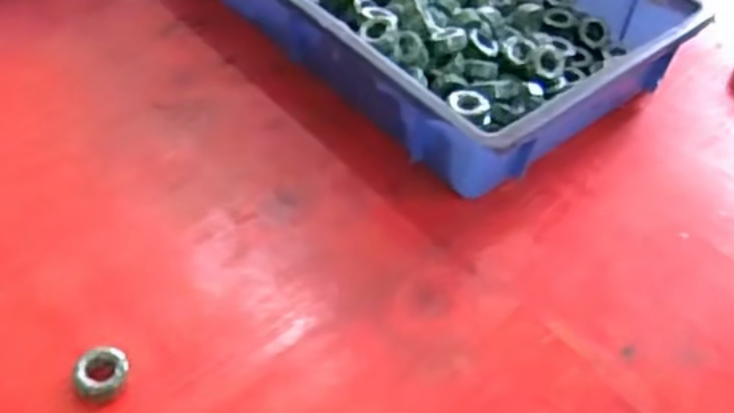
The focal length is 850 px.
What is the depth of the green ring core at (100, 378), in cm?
50.9
